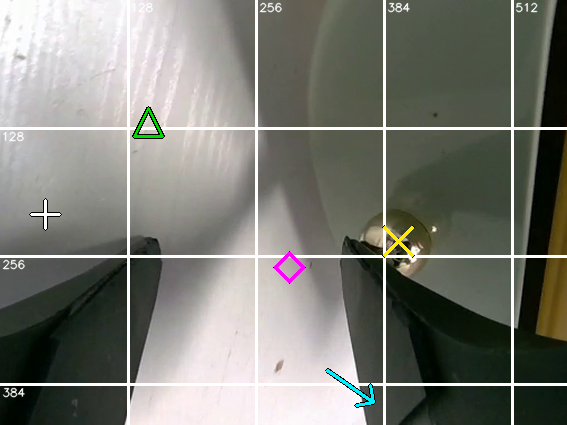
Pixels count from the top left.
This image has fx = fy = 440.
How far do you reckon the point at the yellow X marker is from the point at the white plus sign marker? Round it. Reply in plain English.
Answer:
About 0.10 metres apart.
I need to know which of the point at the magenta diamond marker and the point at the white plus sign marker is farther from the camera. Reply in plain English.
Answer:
The point at the magenta diamond marker, by depth.
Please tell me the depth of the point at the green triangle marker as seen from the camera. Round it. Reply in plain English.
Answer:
0.13 metres.
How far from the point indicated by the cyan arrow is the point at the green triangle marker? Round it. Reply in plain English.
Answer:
I'd say 0.10 metres.
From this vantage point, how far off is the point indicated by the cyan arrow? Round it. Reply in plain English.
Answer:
About 0.11 metres.
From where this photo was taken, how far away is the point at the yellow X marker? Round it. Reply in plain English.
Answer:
Roughly 0.13 metres.
